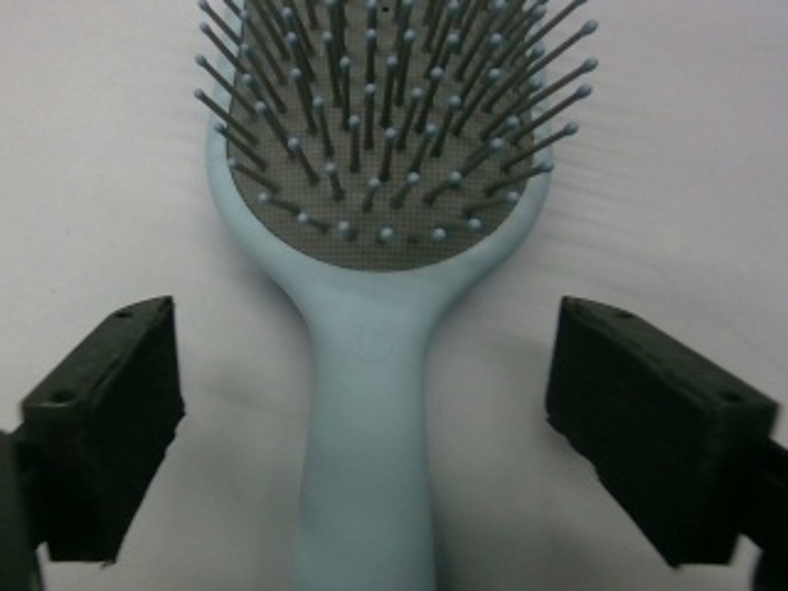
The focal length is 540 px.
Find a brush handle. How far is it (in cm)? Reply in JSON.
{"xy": [365, 528], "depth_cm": 9.2}
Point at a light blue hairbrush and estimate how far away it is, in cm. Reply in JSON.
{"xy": [385, 104], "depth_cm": 8.9}
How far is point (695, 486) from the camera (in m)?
0.062
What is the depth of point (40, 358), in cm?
12.0
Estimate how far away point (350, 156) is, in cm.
9.1
